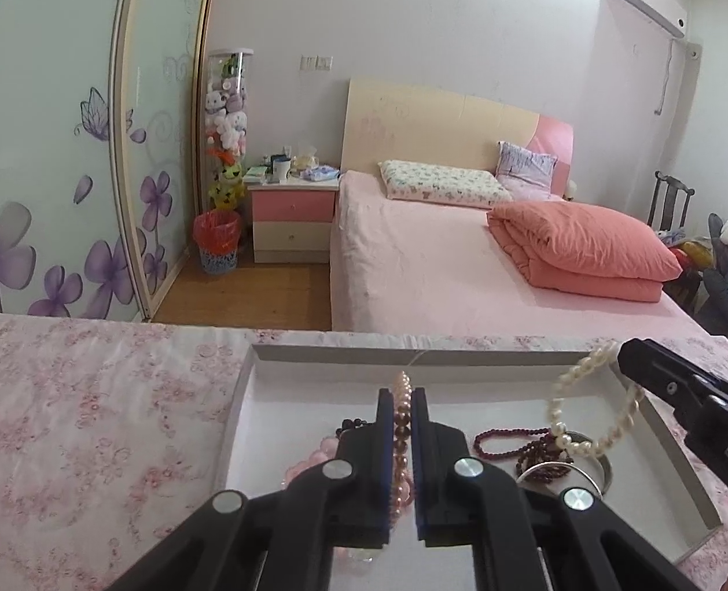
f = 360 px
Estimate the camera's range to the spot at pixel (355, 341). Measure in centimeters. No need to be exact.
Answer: about 31 cm
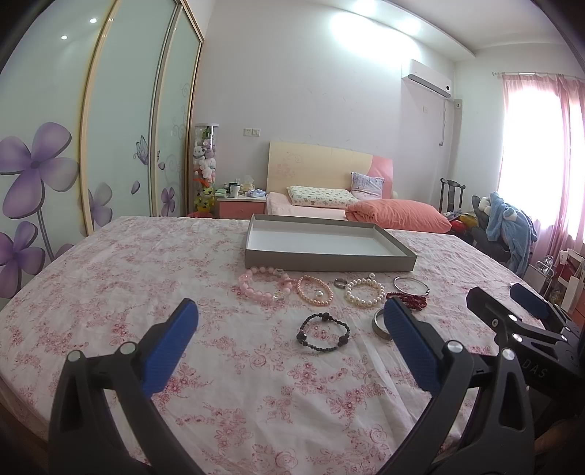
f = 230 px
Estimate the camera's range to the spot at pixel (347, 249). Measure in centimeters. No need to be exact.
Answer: about 48 cm
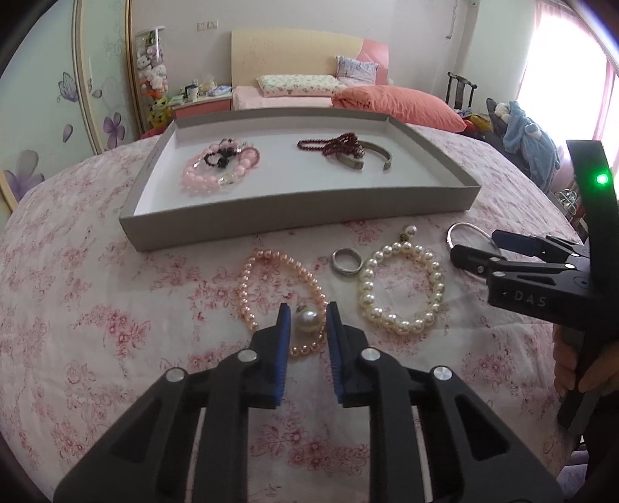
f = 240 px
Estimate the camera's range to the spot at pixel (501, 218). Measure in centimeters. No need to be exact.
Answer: about 23 cm
